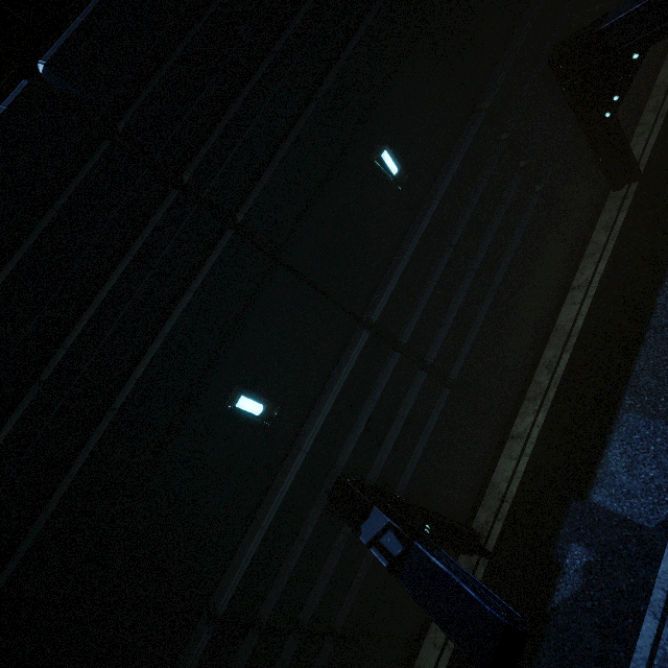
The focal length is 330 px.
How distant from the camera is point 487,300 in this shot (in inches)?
337

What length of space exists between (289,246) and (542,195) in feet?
25.6

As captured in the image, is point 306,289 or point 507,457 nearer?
point 306,289

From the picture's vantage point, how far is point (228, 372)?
5.67 metres

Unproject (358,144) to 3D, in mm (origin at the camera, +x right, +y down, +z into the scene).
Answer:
(478, -3691, 6508)

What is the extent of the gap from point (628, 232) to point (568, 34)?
5.72 meters

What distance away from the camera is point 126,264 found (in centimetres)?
466

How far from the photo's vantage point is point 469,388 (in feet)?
27.6

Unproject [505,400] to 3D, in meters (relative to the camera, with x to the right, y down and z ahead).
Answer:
(4.91, 1.90, 9.55)

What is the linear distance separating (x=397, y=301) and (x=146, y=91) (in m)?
5.33

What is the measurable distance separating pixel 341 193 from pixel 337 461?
17.5 feet

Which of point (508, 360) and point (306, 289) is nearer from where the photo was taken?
point (306, 289)

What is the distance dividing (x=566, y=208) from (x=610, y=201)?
6.91 ft

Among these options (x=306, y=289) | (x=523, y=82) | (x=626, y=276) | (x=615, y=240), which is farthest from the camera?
(x=615, y=240)

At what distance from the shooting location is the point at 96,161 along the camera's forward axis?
14.4ft

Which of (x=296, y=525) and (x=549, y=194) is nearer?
(x=296, y=525)

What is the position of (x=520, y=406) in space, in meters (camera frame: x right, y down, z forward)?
(5.41, 2.11, 9.70)

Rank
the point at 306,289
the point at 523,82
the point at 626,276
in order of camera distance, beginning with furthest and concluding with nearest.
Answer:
the point at 626,276, the point at 523,82, the point at 306,289

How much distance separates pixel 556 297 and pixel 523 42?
683 cm

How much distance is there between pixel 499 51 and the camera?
8188 millimetres

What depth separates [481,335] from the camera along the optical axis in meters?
8.47

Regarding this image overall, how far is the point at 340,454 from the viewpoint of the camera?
6.88m

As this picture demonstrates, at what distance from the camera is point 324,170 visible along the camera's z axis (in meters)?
6.01
